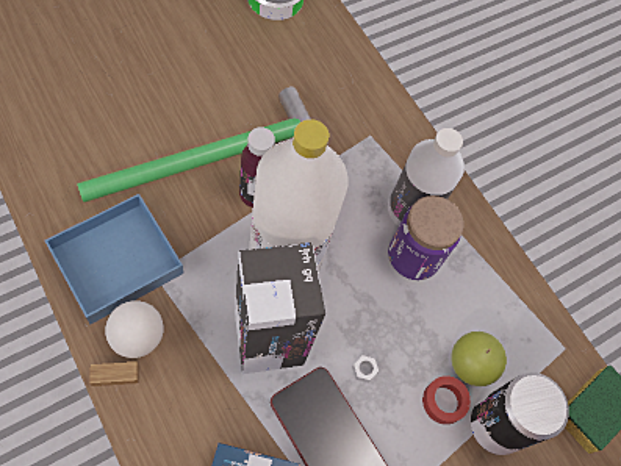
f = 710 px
| the block at <113, 374> z distance from camera | 800 mm |
| camera range to the spot at pixel <86, 100> | 955 mm |
| the spot at pixel <481, 177> range from camera | 1941 mm |
| the spot at pixel <296, 393> depth | 820 mm |
| the spot at pixel <481, 177> to the block at <113, 374> dist | 1364 mm |
| the spot at pixel <349, 63> camera depth | 1030 mm |
| the spot at pixel <208, 276> camera distance | 873 mm |
| camera range to the spot at pixel <552, 401> | 732 mm |
